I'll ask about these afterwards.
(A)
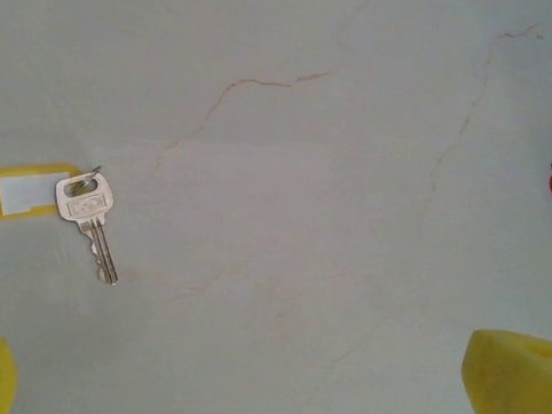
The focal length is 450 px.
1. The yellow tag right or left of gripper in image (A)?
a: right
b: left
b
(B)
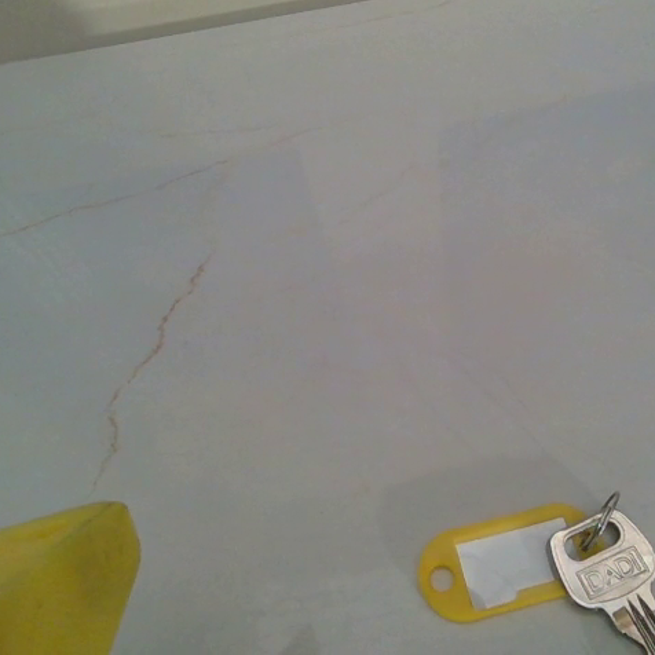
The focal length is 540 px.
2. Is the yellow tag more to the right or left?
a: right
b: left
a
